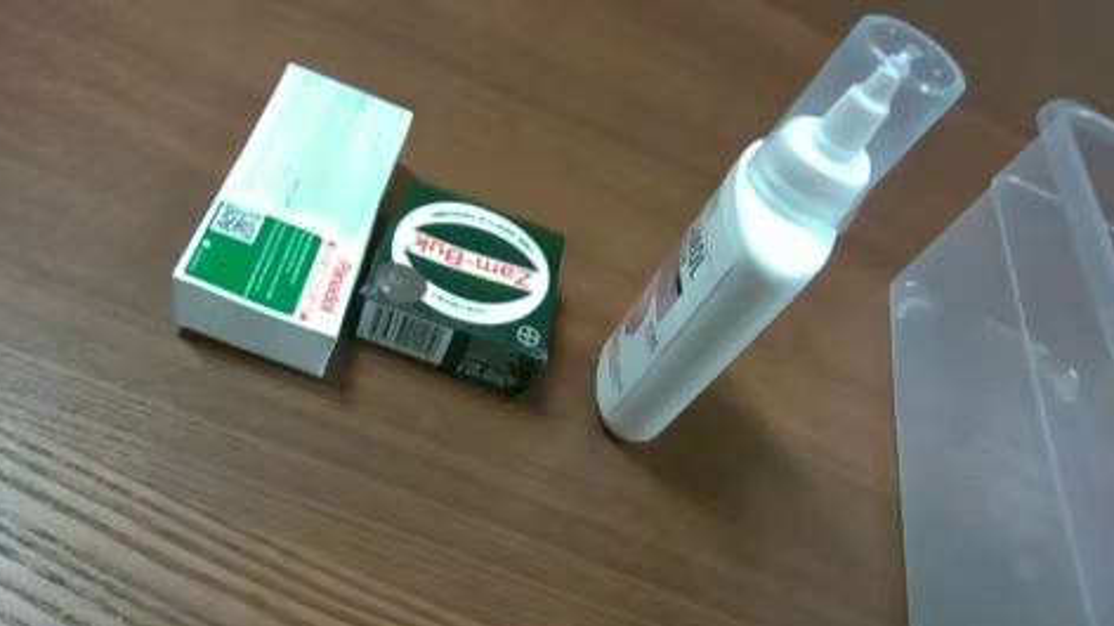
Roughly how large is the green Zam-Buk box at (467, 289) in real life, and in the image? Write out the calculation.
Actual span ~ 6.3 cm
Edges: (377, 254), (553, 322)
Span in the image = sqrt((553 - 377)**2 + (322 - 254)**2) = 189 px
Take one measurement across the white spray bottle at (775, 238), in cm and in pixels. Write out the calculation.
Actual span ~ 3.5 cm
Edges: (717, 192), (817, 272)
Span in the image = sqrt((817 - 717)**2 + (272 - 192)**2) = 128 px
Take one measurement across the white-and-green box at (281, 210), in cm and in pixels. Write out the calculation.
Actual span ~ 4.8 cm
Edges: (223, 190), (367, 242)
Span in the image = sqrt((367 - 223)**2 + (242 - 190)**2) = 153 px
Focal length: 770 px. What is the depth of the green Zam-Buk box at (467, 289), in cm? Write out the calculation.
Distance from the camera = focal length * actual span / span in the image = 770 * 6.3 / 189 = 25.7 cm
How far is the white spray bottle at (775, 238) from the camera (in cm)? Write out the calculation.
Distance from the camera = focal length * actual span / span in the image = 770 * 3.5 / 128 = 21.1 cm
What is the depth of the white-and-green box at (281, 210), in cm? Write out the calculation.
Distance from the camera = focal length * actual span / span in the image = 770 * 4.8 / 153 = 24.2 cm
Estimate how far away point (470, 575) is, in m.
0.230
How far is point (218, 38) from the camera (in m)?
0.326
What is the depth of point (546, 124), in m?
0.364
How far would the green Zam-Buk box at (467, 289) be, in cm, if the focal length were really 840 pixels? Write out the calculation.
Distance from the camera = focal length * actual span / span in the image = 840 * 6.3 / 189 = 28.0 cm
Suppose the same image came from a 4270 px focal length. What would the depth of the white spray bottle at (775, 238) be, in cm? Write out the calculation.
Distance from the camera = focal length * actual span / span in the image = 4270 * 3.5 / 128 = 116.8 cm
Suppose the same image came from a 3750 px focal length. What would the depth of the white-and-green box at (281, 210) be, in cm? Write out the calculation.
Distance from the camera = focal length * actual span / span in the image = 3750 * 4.8 / 153 = 117.6 cm
